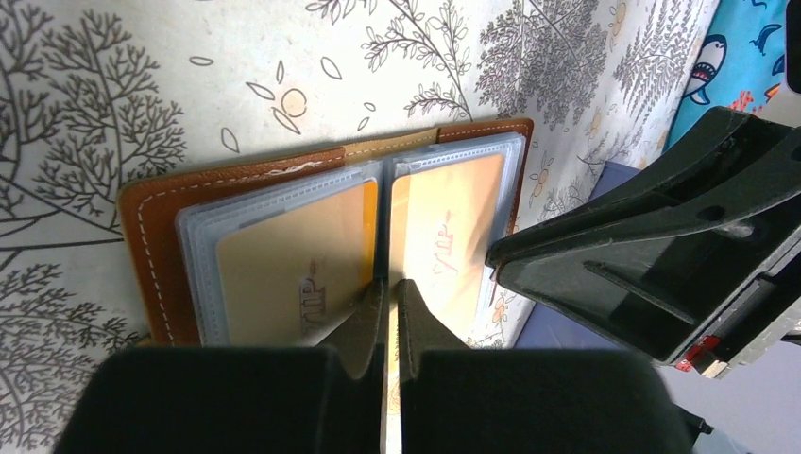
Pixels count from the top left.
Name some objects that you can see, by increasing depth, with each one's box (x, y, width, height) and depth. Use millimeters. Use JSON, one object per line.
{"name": "blue shark print fabric", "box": [0, 0, 719, 454], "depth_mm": 76}
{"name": "brown leather card holder", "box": [118, 119, 416, 226], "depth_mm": 87}
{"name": "beige plastic card", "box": [217, 181, 161, 165], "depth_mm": 114}
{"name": "beige plastic card", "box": [390, 154, 114, 183], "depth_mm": 156}
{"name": "blue shark print fabric", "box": [665, 0, 122, 149], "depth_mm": 345}

